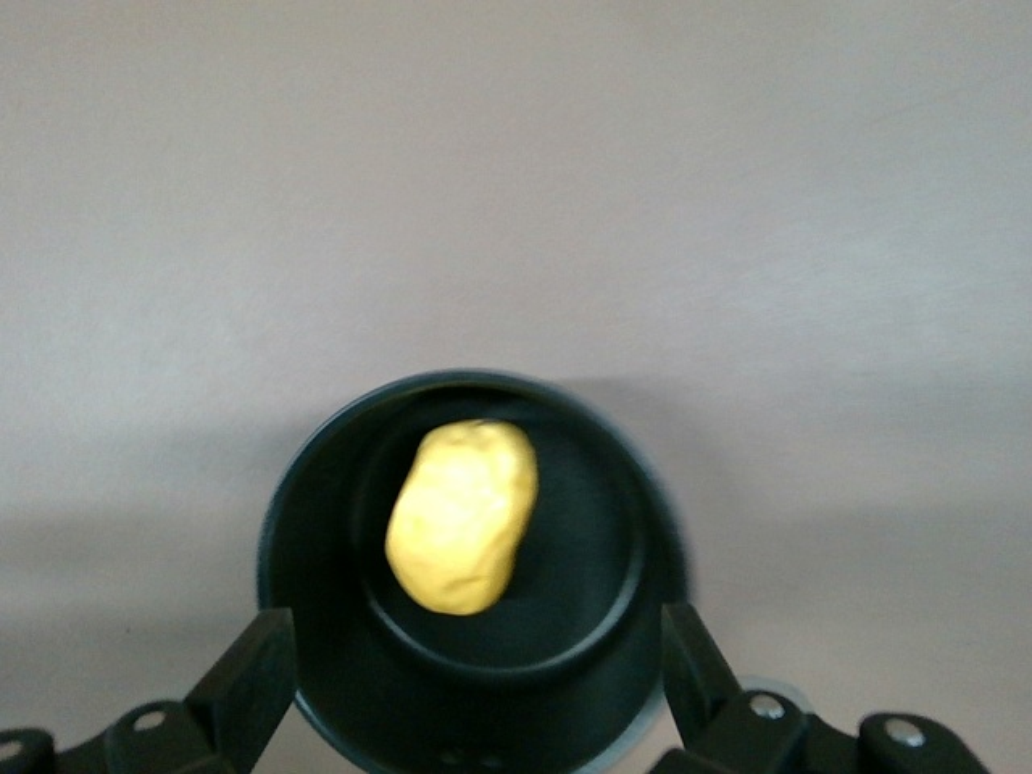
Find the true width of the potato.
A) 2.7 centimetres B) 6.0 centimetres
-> B)
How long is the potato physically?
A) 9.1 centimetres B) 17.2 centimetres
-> A)
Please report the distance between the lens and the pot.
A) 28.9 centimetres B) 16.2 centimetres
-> A)
